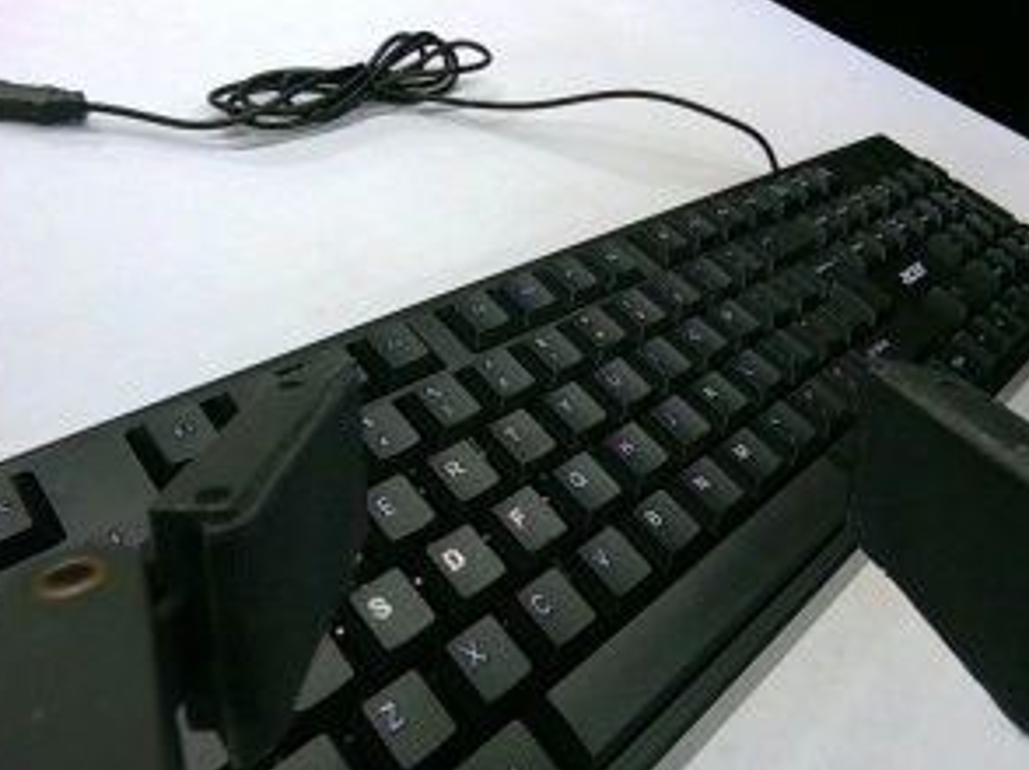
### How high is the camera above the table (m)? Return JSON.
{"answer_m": 0.161}

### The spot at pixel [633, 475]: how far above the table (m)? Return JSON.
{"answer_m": 0.015}

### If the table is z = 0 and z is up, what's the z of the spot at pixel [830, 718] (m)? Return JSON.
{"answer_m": 0.000}

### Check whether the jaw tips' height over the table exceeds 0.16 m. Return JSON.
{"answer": false}

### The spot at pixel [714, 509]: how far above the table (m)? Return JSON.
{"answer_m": 0.016}

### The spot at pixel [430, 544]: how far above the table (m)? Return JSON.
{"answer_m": 0.015}

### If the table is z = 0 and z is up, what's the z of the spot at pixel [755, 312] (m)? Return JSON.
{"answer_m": 0.017}

